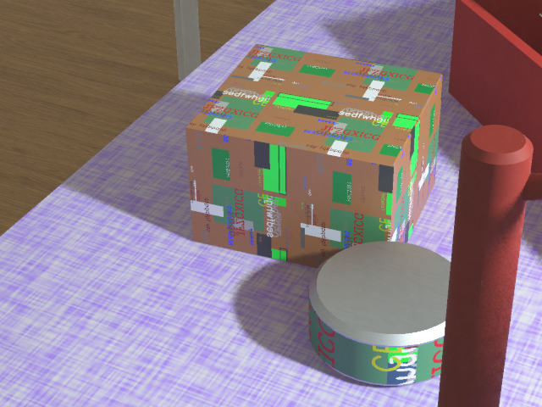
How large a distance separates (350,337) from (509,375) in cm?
8.9

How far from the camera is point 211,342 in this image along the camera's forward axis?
62.3cm

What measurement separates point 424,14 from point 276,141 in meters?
0.353

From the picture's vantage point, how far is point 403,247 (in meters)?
0.632

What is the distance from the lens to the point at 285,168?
64.2 centimetres

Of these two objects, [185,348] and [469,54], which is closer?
[185,348]

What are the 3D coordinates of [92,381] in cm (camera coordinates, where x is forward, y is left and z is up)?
(60.0, 9.2, -9.2)

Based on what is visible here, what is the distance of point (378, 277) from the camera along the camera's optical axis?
0.610 m

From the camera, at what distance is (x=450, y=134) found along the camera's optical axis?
0.793 meters

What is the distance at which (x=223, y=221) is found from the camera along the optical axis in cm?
68.0

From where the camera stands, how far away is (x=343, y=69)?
70.2 centimetres

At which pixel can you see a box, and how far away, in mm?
(312, 155), 630 mm

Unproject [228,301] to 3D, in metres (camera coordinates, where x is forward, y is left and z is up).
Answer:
(0.651, 0.024, -0.055)

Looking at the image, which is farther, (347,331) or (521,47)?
(521,47)

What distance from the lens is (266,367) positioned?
0.606m

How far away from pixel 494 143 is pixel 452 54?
21.61 inches

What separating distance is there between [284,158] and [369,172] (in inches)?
1.93

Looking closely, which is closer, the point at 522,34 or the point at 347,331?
the point at 347,331
